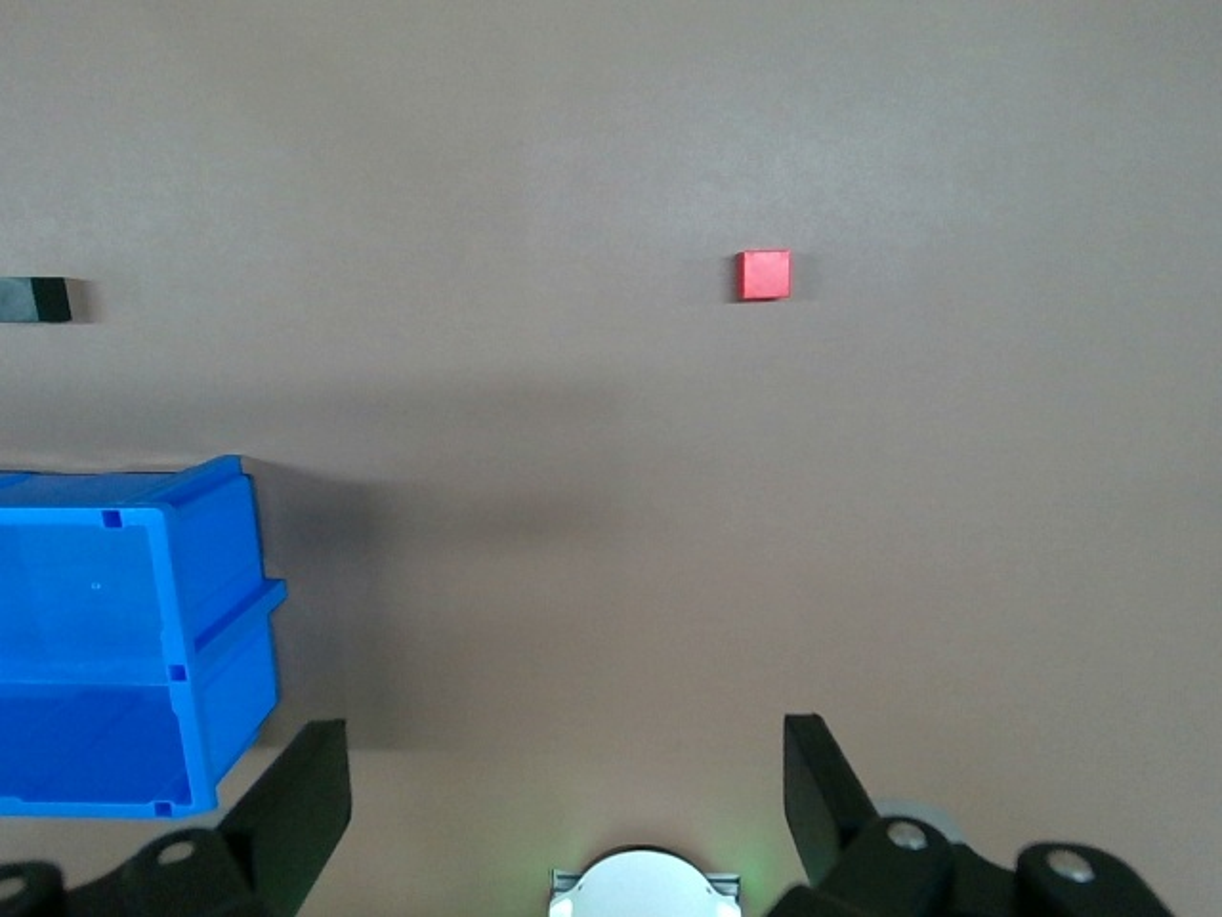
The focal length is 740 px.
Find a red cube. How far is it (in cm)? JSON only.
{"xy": [760, 268], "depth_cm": 55.1}
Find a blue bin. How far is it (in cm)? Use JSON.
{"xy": [138, 600], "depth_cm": 68.1}
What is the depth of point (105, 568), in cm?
67.4
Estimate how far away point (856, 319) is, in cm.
58.9
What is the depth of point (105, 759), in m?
0.603
